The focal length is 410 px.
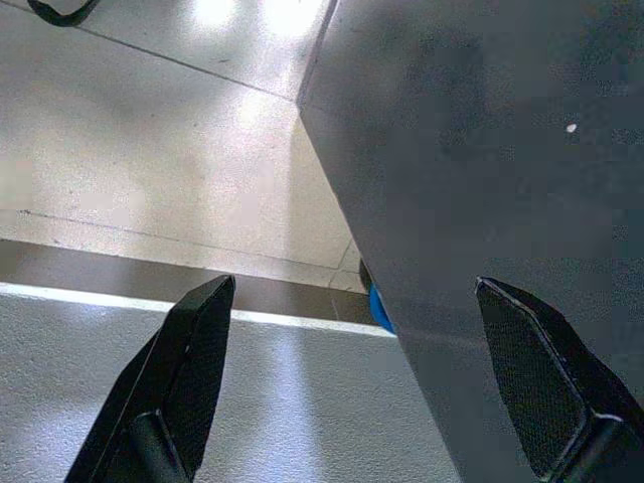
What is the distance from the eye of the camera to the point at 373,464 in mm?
559

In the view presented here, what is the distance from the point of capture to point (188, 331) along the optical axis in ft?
0.263

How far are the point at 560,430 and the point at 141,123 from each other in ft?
2.173

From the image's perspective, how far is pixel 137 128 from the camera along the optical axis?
619mm

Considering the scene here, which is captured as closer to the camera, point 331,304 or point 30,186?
point 30,186

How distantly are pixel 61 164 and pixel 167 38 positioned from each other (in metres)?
0.256

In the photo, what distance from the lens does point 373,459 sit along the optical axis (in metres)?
0.565

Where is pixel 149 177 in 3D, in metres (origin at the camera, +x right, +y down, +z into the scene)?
(-0.281, -0.097, 0.666)

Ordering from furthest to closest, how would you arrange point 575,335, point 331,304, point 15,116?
1. point 331,304
2. point 15,116
3. point 575,335

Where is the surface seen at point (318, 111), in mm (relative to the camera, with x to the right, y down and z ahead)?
(-4, -161, 523)

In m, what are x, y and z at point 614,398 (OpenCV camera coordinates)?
(0.049, 0.027, 0.068)

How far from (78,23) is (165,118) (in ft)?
0.504

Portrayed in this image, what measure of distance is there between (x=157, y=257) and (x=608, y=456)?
774 mm

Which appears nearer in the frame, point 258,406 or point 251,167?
point 258,406

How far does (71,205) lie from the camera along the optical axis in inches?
26.17

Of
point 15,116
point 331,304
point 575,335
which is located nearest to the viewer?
point 575,335

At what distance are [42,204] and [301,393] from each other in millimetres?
512

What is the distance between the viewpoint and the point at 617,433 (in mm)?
66

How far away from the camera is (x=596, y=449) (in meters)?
0.068

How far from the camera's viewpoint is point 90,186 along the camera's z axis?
654 mm

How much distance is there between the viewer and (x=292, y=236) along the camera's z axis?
79.1 centimetres

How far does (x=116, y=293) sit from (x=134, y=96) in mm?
323
